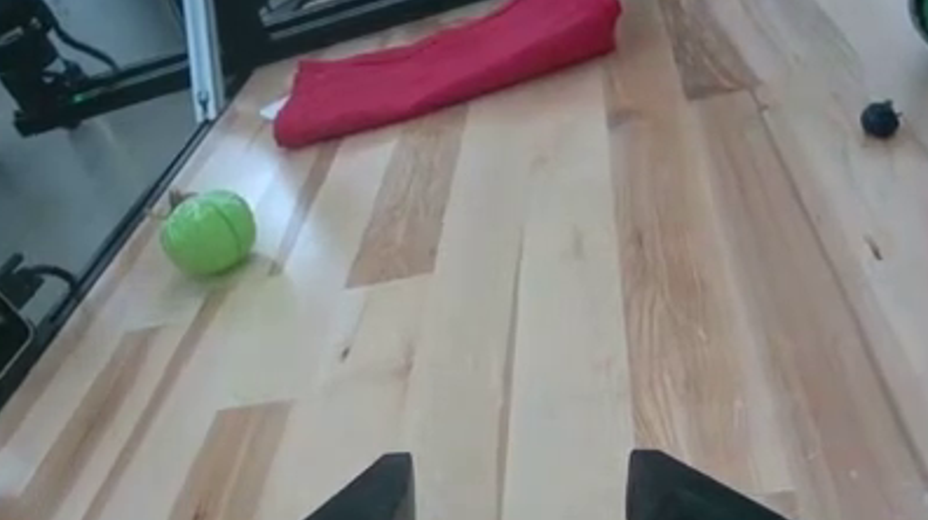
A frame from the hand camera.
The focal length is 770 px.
The move that takes the tool tip to the small dark blue berry at pixel (882, 120), in its own frame, is 17.6 cm right, 3.3 cm up and 24.8 cm forward.
